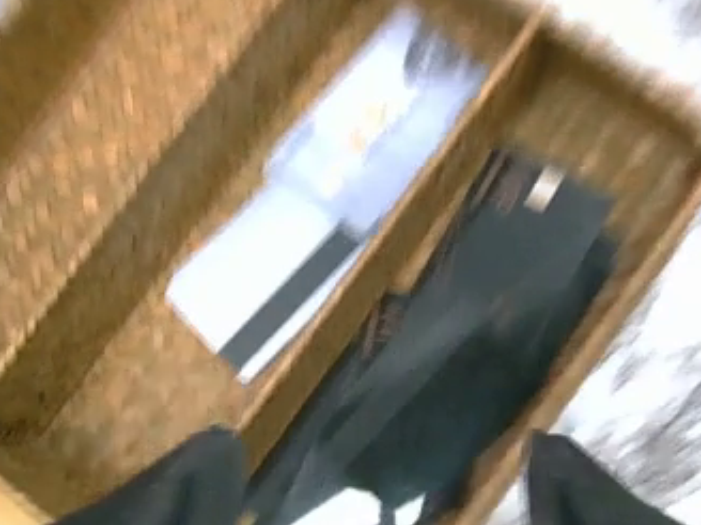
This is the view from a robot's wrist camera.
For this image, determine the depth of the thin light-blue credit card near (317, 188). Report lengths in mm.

roughly 352 mm

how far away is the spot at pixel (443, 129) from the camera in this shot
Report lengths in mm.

roughly 347 mm

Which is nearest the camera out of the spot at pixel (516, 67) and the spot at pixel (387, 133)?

the spot at pixel (516, 67)

